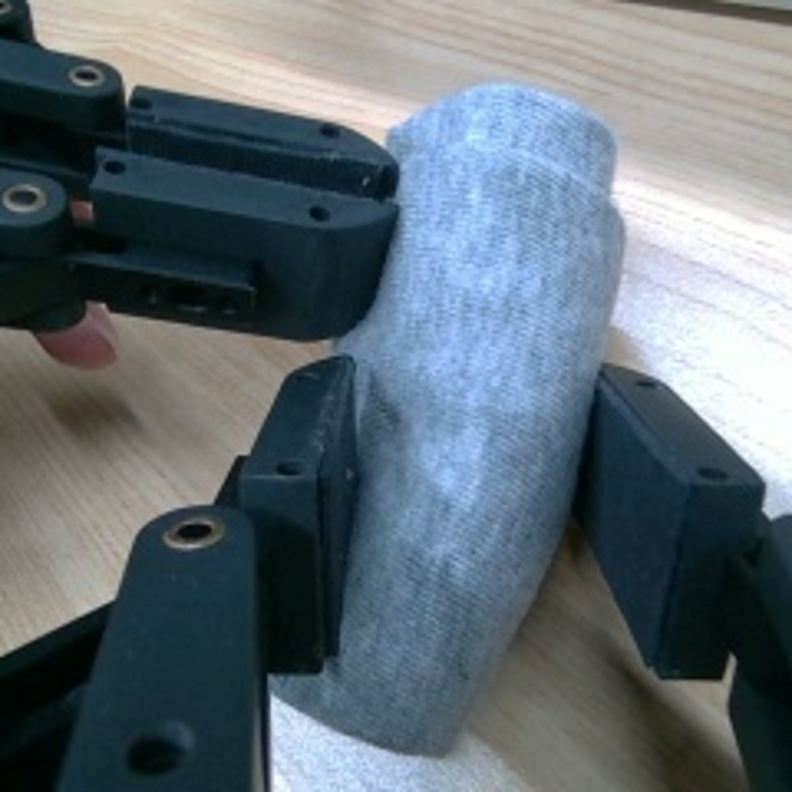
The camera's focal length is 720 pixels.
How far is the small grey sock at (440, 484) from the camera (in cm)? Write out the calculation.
True size ≈ 8.1 cm
Edge pixels: (385, 743), (526, 89)
Apparent size = √((526 − 385)² + (743 − 89)²) = 669 px
Distance = focal length × true size / apparent size = 720 × 8.1 / 669 = 8.7 cm
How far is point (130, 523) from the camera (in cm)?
14.3
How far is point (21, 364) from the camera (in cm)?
18.2
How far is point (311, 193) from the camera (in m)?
0.095
